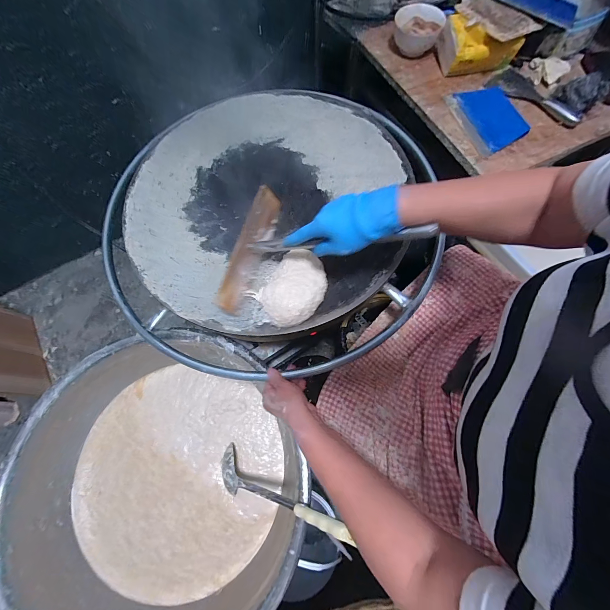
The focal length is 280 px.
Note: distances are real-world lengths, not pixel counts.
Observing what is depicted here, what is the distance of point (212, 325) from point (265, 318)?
93mm

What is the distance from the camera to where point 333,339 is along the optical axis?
101.9cm

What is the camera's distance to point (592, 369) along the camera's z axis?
19.1cm

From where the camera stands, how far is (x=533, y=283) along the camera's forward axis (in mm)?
276

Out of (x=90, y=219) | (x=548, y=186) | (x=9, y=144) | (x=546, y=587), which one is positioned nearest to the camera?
(x=546, y=587)

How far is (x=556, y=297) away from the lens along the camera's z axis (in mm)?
240

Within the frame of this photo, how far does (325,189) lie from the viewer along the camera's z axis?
0.571 meters

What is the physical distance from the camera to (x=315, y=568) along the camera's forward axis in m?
0.581

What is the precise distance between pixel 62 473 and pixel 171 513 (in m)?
0.260

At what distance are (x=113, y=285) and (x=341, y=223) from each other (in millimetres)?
463

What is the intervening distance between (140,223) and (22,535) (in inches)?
25.43

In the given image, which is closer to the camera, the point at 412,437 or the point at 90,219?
the point at 412,437

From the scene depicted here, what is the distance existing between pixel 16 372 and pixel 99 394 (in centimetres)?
50.7

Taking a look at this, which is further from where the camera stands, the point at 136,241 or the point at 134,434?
the point at 134,434

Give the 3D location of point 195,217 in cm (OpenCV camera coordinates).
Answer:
(-21.5, -17.3, 55.7)

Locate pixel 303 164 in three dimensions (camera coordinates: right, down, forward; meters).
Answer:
(-0.003, -0.294, 0.595)

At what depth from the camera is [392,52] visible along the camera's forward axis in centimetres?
72.4

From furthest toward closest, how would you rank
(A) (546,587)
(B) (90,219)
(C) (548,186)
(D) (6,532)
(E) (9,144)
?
1. (B) (90,219)
2. (E) (9,144)
3. (D) (6,532)
4. (C) (548,186)
5. (A) (546,587)

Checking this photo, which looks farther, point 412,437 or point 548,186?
point 412,437

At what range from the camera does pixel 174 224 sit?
0.555 metres

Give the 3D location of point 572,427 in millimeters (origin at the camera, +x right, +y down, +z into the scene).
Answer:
(179, 82, 189)

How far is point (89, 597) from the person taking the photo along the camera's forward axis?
0.550 m

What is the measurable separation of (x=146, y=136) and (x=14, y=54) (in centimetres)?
32.3
